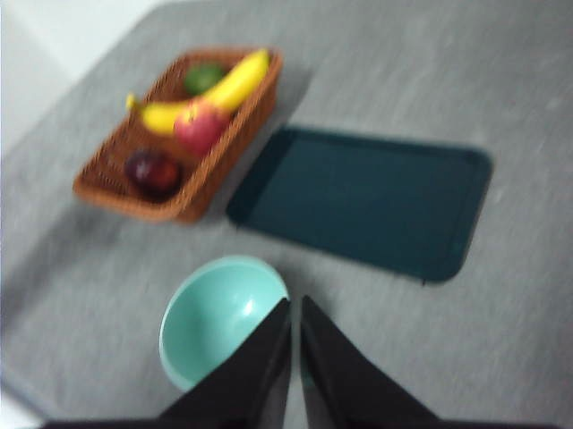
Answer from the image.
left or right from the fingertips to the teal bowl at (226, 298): left
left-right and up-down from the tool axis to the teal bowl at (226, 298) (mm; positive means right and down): (-68, 153)
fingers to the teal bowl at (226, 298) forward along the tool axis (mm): 239
